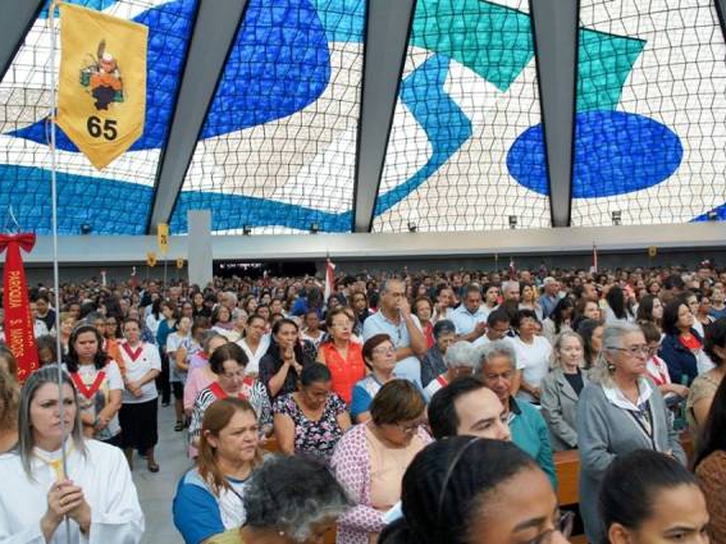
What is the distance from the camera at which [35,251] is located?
38985mm

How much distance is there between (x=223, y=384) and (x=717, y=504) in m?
3.77

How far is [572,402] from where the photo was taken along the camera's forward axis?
5789 millimetres

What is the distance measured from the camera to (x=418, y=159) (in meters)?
38.5

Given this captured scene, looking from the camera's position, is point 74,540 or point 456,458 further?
point 74,540

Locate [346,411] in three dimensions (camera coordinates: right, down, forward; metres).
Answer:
(-0.13, 1.06, 5.51)

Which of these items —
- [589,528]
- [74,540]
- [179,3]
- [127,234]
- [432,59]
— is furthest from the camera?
[127,234]

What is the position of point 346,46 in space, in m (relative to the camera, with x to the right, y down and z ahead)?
(-0.76, -10.35, 33.16)

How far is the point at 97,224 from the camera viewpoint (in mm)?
39784

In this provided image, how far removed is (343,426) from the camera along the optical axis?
17.7 feet

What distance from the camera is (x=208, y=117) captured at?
3481 centimetres

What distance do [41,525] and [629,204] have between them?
4181 centimetres

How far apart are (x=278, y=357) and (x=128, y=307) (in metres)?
7.75

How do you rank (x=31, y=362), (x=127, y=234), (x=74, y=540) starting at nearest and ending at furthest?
(x=74, y=540) < (x=31, y=362) < (x=127, y=234)

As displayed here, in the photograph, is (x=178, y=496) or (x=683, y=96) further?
(x=683, y=96)

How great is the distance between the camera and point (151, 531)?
666 centimetres

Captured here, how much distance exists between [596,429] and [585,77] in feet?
112

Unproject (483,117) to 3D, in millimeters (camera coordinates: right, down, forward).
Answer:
(6152, -7918, 36879)

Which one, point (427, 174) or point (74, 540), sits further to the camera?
point (427, 174)

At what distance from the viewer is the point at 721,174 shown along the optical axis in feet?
126

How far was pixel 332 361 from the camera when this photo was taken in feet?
23.1

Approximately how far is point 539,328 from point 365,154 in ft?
97.4

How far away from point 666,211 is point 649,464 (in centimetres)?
4239
